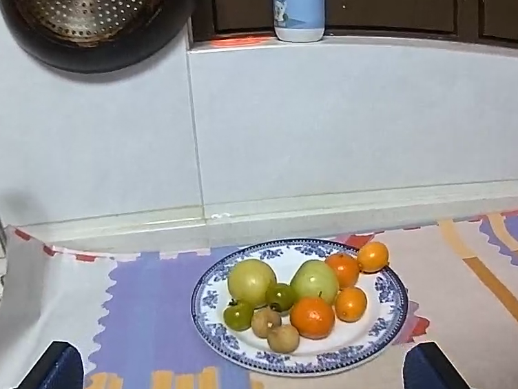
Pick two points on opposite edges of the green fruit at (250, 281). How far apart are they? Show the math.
True size: about 4.5 cm
Edge pixels: (241, 301), (260, 261)
Apparent size = sqrt((260 - 241)^2 + (301 - 261)^2) = 44 px
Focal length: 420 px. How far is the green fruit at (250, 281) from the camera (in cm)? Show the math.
Distance from the camera = focal length * true size / apparent size = 420 * 4.5 / 44 = 43.0 cm
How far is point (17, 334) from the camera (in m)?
0.40
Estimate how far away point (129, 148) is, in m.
0.47
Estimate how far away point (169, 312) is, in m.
0.43
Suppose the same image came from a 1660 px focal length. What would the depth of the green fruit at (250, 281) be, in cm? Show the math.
Distance from the camera = focal length * true size / apparent size = 1660 * 4.5 / 44 = 169.8 cm
